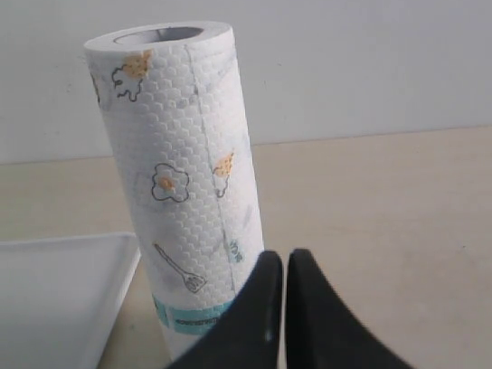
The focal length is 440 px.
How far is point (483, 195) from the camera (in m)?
0.53
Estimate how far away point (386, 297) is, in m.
0.39
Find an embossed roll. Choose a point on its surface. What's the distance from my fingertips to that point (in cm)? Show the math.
Where the fingertips would meet: pixel (286, 281), depth ≈ 12.0 cm
Embossed roll: pixel (167, 84), depth ≈ 22.3 cm
Ahead = object depth − fingertip depth = 22.3 − 12.0 = 10.3 cm
Right of the fingertips ≈ -5.9 cm
Down from the fingertips ≈ -7.1 cm
Straight-line distance = √(ahead² + right² + down²) = √(10.3² + (-5.9)² + (-7.1)²) = 13.8 cm
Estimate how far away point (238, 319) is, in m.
0.08
